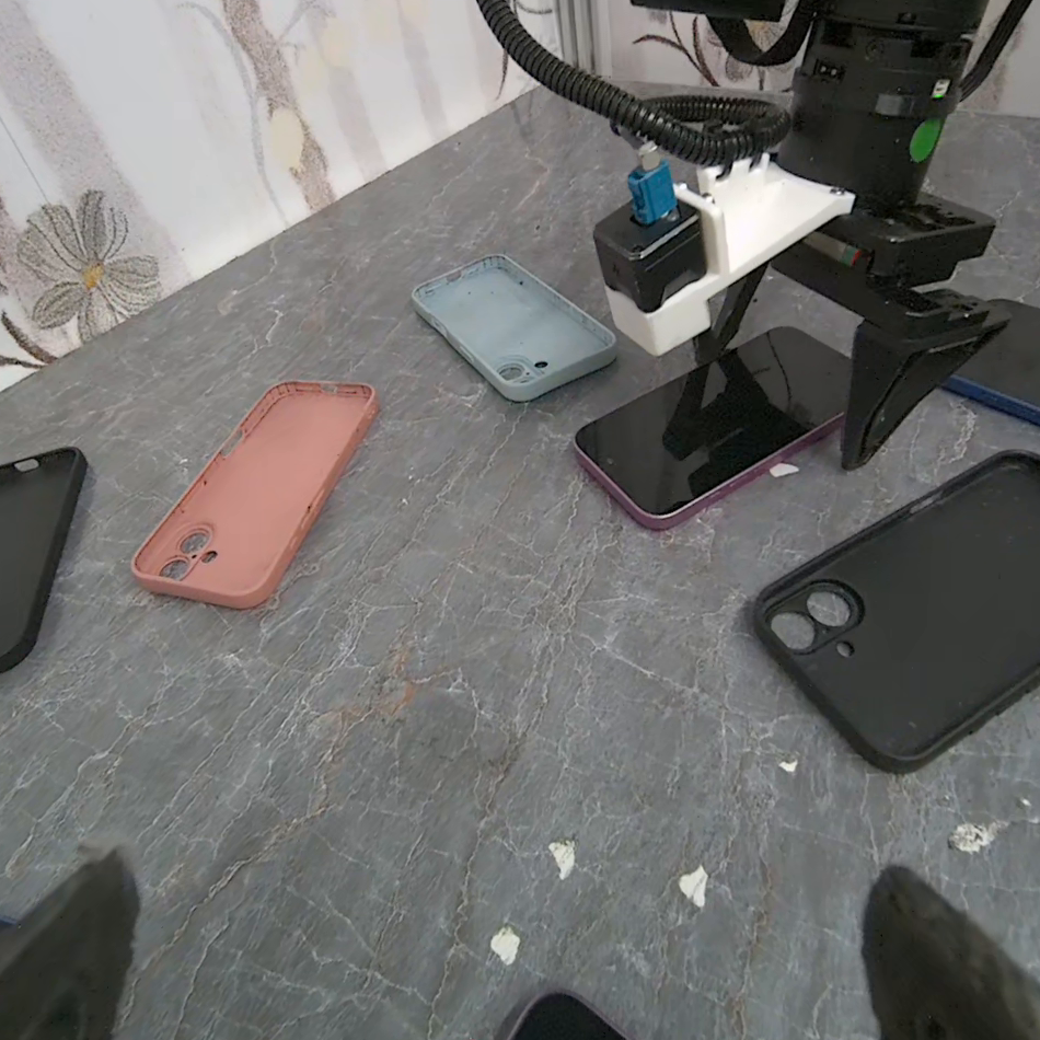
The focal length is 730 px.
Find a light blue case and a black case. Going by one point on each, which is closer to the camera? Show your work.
Light blue case: pixel (511, 325), depth ~ 46.1 cm
Black case: pixel (1001, 572), depth ~ 28.0 cm
Compare the depths: 28.0 < 46.1
Closer: black case
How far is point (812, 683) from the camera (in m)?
0.254
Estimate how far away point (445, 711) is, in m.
0.280
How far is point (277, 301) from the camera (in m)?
0.545
